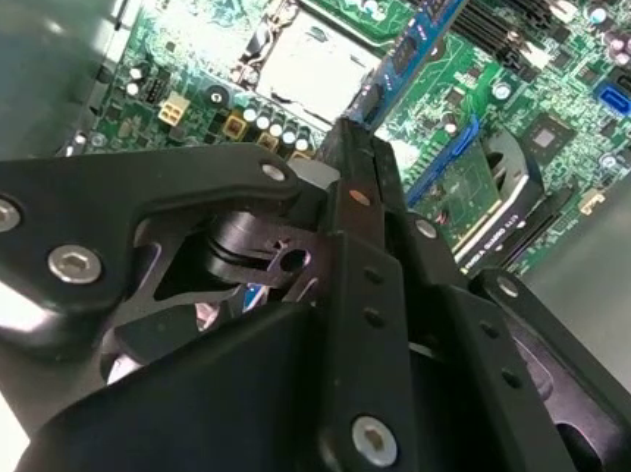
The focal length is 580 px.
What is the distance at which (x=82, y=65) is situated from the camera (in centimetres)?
25.7

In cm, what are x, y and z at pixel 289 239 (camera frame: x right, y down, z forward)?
(-0.5, 0.1, 11.7)

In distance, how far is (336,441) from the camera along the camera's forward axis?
6.5cm

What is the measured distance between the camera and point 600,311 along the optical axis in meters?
0.260

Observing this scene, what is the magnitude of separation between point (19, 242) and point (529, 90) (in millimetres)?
247

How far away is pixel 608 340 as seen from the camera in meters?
0.245

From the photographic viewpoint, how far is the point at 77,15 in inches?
8.49

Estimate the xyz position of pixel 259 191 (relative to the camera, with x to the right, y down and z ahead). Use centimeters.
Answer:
(-1.1, -0.9, 11.0)

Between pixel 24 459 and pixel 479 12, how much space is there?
241 millimetres

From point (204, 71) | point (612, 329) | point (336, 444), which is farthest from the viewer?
point (204, 71)

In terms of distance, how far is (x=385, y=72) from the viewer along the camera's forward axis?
174 millimetres

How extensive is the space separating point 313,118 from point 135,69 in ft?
0.295

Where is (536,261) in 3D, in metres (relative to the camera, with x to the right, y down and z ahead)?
(0.122, 0.014, 0.323)

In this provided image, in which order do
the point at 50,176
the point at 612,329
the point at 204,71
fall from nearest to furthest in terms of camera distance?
the point at 50,176, the point at 612,329, the point at 204,71

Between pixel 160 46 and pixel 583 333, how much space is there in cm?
23.6

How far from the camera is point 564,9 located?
0.724 ft

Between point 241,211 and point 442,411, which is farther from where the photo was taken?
point 241,211

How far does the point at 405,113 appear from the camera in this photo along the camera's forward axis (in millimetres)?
280

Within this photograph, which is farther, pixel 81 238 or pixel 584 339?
pixel 584 339

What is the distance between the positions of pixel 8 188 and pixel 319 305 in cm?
4.8

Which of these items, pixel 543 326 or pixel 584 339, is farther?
pixel 584 339

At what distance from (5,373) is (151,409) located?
0.021m

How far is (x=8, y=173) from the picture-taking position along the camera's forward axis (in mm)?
82
